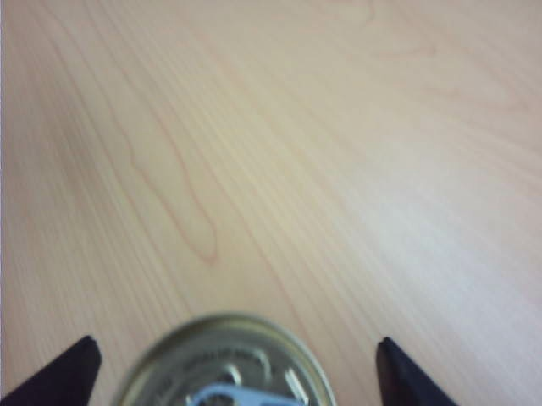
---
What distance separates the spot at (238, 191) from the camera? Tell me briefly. About 21.7 centimeters.
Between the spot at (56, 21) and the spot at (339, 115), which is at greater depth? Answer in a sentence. The spot at (56, 21) is the more distant one.
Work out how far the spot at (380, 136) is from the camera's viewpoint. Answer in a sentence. I'd estimate 23.3 centimeters.
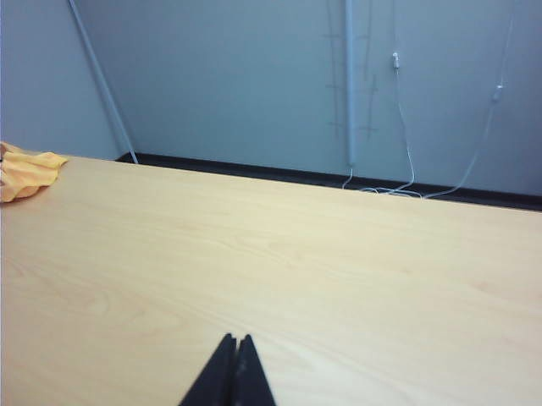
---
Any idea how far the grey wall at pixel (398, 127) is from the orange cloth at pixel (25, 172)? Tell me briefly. roughly 175.5 centimeters
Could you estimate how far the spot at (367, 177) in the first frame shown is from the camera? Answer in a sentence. The spot at (367, 177) in the first frame shown sits about 21.7 centimeters away.
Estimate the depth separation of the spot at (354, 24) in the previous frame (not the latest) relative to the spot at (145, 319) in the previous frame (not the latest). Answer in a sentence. Depth difference is 11.9 centimeters.
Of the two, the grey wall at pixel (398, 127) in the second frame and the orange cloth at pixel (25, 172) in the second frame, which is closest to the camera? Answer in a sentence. It's the orange cloth.
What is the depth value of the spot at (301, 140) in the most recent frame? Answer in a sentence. The camera is 241.5 centimeters from the spot at (301, 140) in the most recent frame.
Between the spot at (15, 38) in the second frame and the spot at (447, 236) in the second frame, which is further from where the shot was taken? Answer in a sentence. The spot at (15, 38) in the second frame is further.
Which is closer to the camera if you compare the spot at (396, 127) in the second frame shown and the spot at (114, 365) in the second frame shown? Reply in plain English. Should be the spot at (114, 365) in the second frame shown.
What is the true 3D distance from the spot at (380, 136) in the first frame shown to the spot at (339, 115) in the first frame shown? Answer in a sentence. I get 3.0 centimeters.
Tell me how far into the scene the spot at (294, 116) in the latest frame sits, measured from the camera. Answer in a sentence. It's roughly 232.8 centimeters from the lens.
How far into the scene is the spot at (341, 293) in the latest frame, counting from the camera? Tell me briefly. Approximately 53.4 centimeters.
